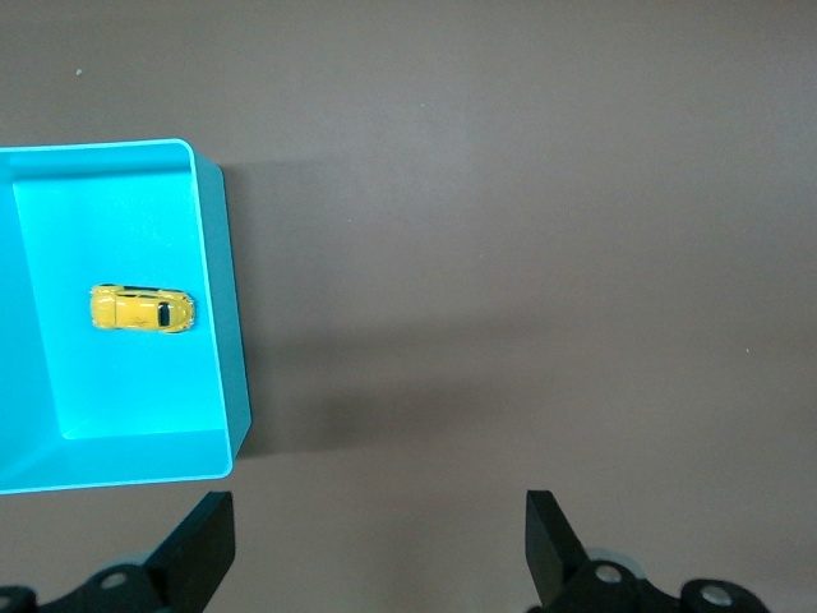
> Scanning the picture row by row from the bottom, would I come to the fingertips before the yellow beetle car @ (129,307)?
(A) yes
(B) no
(A) yes
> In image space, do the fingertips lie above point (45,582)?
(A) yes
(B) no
(A) yes
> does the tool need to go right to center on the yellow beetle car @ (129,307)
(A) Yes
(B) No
(B) No
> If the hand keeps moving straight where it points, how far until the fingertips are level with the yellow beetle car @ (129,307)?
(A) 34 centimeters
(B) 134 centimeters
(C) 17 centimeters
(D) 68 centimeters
(A) 34 centimeters
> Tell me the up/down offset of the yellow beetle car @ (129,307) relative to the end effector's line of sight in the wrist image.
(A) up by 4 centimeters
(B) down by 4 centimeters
(A) up by 4 centimeters
